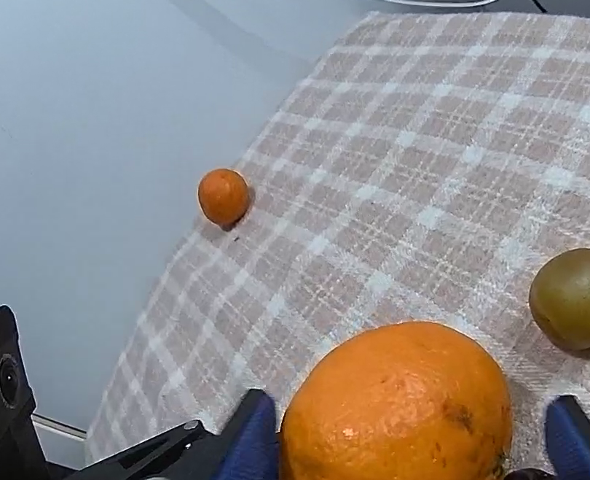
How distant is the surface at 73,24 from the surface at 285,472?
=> 329 millimetres
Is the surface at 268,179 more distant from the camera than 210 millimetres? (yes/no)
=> yes
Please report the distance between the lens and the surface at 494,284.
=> 160 millimetres
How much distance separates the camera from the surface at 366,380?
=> 100 millimetres
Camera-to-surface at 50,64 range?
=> 283 millimetres
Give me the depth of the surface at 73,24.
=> 281 millimetres
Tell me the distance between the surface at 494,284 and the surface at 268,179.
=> 200 millimetres
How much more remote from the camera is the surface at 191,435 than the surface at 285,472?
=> 68 millimetres
